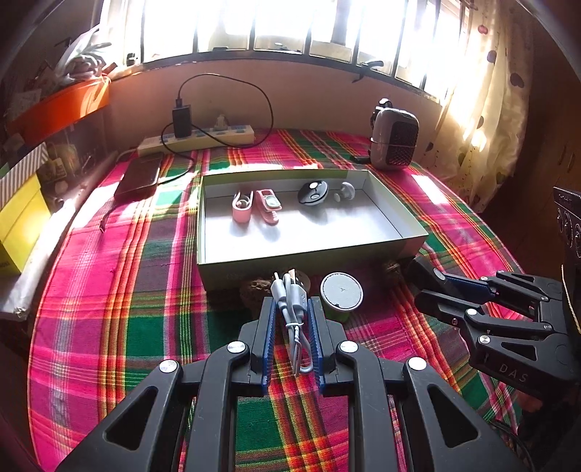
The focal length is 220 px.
> If the camera fired its flash, would the white-topped green spool catch less of that light than the black-and-white round gadget?
no
> If you stood in front of the camera, facing it, which way, left or right, would you turn your head to look straight at the dark phone?
right
> Swinging the camera left or right: which one points it more away from the power strip?
right
> With zero at the image's left edge, would a horizontal ruler reading at the black-and-white round gadget exceed one at the dark phone?
yes
> If the power strip slides left in the image, does the sideways gap between it and the white knob get smaller?
no
> Scrolling through this picture from its upper end, which of the dark phone or the white-topped green spool do you come across first?
the dark phone
